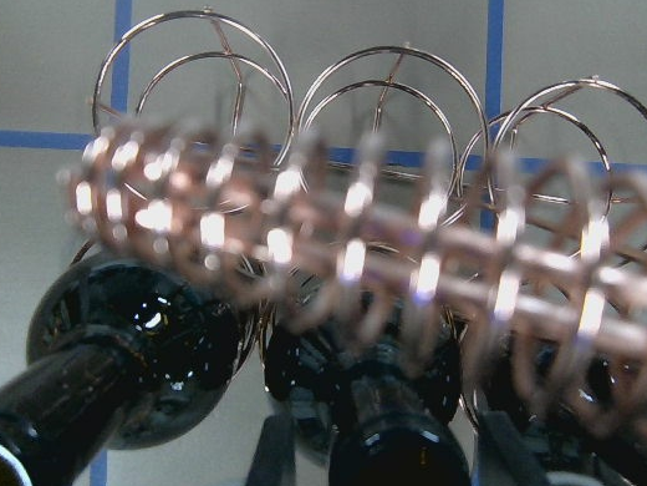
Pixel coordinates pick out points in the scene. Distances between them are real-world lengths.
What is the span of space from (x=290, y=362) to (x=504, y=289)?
0.292ft

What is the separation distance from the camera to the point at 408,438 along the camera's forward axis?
116mm

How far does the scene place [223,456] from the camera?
36.5 centimetres

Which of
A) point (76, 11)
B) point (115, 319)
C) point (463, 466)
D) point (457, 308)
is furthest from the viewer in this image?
point (76, 11)

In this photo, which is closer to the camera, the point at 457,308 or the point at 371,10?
the point at 457,308

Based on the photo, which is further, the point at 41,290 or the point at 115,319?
the point at 41,290

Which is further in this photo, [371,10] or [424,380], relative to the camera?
[371,10]

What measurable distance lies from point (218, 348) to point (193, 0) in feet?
0.820

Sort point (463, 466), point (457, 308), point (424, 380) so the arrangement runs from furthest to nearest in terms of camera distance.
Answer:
point (424, 380) > point (457, 308) > point (463, 466)

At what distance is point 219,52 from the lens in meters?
0.355

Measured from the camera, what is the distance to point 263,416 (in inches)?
14.36

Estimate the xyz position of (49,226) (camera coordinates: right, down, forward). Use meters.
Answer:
(-0.169, -0.011, 0.362)

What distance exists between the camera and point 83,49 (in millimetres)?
360

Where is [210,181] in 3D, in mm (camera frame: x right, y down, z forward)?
(-34, -19, 175)

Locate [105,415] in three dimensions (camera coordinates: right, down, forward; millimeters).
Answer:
(-52, 41, 141)

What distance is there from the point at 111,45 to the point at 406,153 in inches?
7.71

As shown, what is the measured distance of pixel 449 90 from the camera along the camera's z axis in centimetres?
36.2

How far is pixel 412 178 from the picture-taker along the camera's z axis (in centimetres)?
36.2

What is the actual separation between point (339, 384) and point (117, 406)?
6.4 centimetres

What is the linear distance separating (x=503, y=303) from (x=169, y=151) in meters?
0.113

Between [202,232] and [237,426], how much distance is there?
22.2 centimetres

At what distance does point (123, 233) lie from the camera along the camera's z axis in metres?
0.198

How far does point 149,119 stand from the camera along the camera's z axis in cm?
36.1
